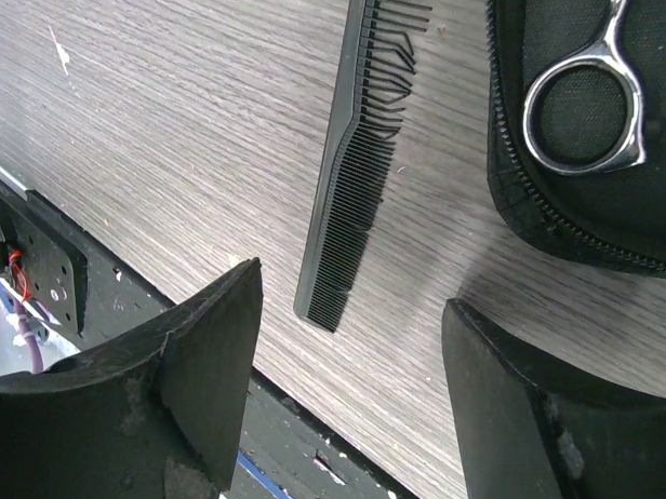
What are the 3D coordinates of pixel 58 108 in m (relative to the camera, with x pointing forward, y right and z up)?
(0.263, -0.150, 0.077)

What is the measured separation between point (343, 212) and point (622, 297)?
89 mm

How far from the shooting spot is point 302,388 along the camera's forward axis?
0.212 meters

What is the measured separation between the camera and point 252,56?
0.554 feet

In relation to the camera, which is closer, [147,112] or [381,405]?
[381,405]

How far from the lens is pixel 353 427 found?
0.200 m

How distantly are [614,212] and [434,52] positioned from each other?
0.210 ft

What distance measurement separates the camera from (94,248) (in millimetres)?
290

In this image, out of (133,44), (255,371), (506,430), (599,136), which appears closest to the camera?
(506,430)

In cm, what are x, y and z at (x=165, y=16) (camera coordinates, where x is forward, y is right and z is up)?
(18.9, -6.6, 9.3)

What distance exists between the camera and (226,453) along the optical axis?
0.379 feet

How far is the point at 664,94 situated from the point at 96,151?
253 millimetres

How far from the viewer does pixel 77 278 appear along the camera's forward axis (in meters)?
0.302

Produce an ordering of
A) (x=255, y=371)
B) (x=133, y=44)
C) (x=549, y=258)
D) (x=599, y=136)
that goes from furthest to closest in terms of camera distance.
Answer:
1. (x=255, y=371)
2. (x=133, y=44)
3. (x=549, y=258)
4. (x=599, y=136)

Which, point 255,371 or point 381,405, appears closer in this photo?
point 381,405

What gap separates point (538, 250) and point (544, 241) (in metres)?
0.011

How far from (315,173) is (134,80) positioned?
0.350 ft

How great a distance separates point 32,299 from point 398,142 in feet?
1.098

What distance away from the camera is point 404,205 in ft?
0.492

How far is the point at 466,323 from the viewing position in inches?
4.50

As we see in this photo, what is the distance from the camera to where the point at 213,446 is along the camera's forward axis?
0.105 meters

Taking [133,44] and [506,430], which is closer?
[506,430]

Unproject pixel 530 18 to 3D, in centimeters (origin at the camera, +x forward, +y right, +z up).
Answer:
(10.5, 4.5, 5.3)
